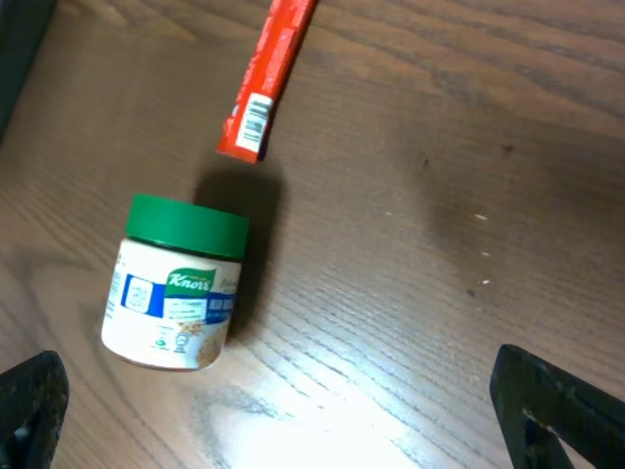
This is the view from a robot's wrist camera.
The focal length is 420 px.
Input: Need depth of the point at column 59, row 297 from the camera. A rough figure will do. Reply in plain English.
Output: The depth of the point at column 59, row 297 is 12 inches.
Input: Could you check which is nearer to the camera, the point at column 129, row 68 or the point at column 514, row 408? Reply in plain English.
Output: Of the two, the point at column 129, row 68 and the point at column 514, row 408, the one nearest the camera is the point at column 514, row 408.
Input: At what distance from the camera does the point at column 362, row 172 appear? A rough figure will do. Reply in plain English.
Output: The point at column 362, row 172 is at a depth of 9 inches.
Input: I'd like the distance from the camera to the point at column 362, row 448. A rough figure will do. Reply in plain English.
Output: From where the picture was taken, the point at column 362, row 448 is about 9 inches away.
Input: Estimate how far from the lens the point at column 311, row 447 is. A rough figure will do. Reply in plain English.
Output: The image puts the point at column 311, row 447 at a depth of 9 inches.
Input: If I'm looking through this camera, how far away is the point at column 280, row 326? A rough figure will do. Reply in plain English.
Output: The camera depth at the point at column 280, row 326 is 10 inches.
